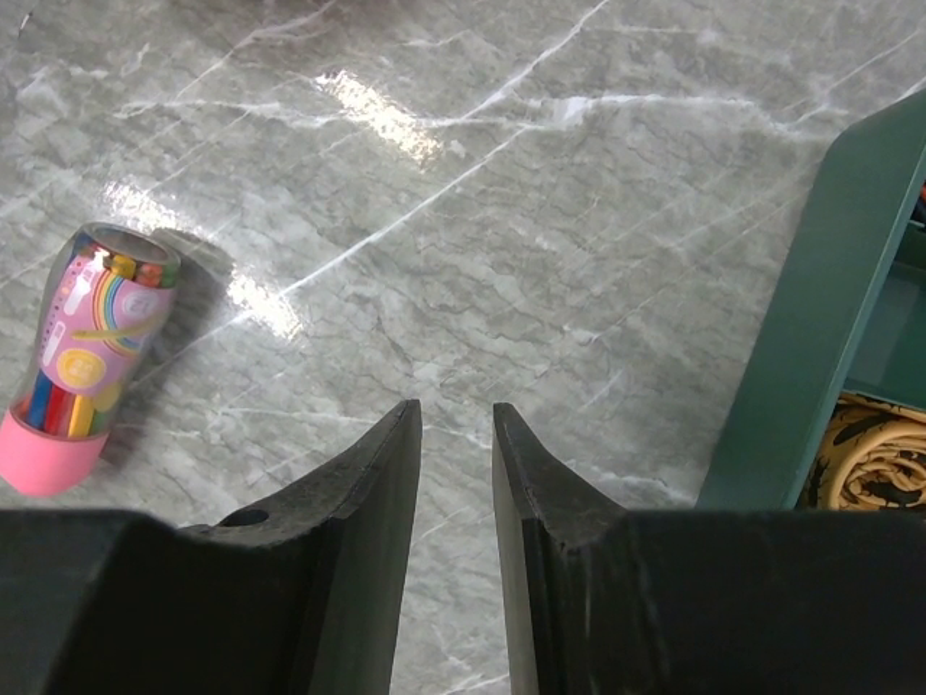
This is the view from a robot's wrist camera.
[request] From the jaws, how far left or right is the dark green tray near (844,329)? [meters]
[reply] 0.130 meters to the right
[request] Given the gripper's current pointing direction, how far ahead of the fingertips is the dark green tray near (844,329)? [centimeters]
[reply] about 4.6 centimeters
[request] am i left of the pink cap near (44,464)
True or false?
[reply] false
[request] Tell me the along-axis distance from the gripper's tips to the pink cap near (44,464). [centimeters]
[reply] about 3.9 centimeters
